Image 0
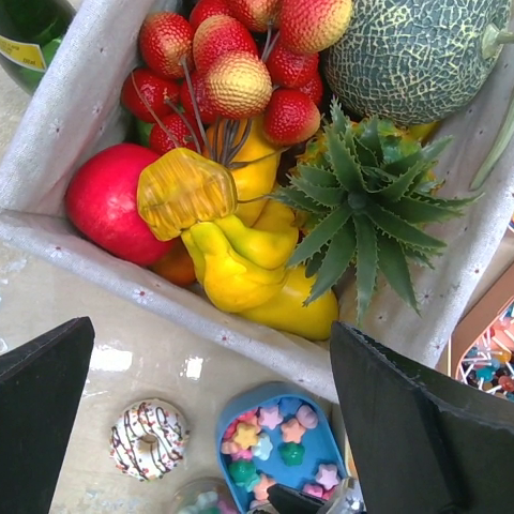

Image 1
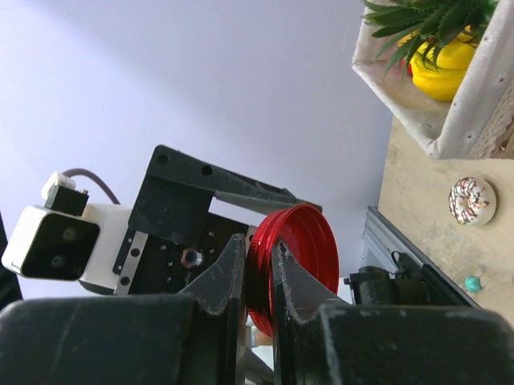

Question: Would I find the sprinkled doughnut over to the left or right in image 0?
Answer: left

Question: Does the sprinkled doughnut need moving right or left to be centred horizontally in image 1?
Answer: left

